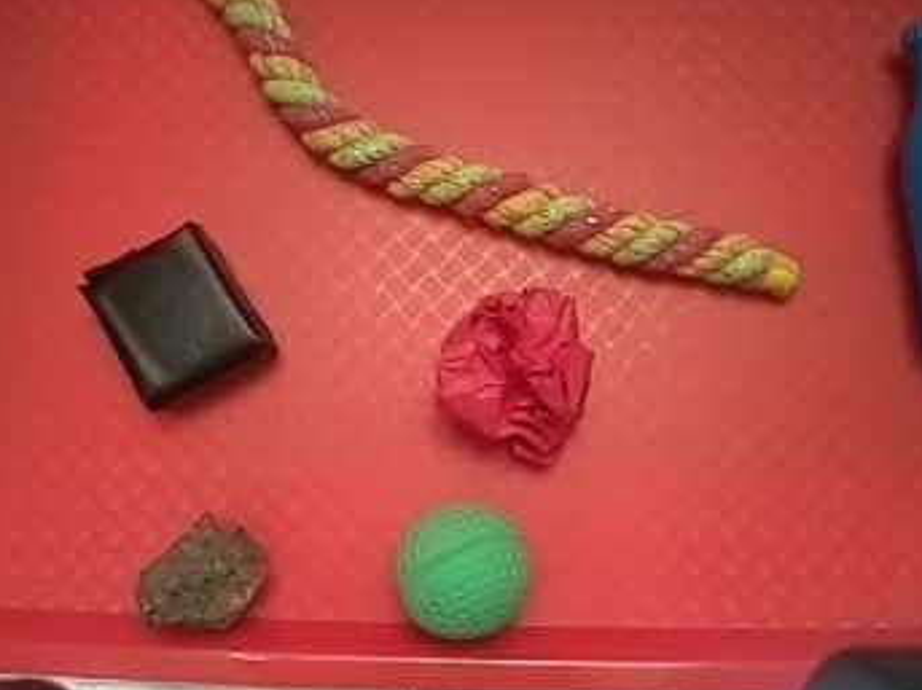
Q1. If the grey-brown rock and the ball traded places, would the ball then be on the left or right of the grey-brown rock in the photo?
A1. left

Q2. If the arm reached for the image centre instead of the grey-brown rock, which way would it need to shift to reach the grey-brown rock, right or left?
A2. left

Q3. Which is horizontally closer to the right edge of the image, the black block at (x=178, y=312) or the ball?
A3. the ball

Q4. Reading the picture upward from its lower edge, which comes last, the black block at (x=178, y=312) or the grey-brown rock?
A4. the black block

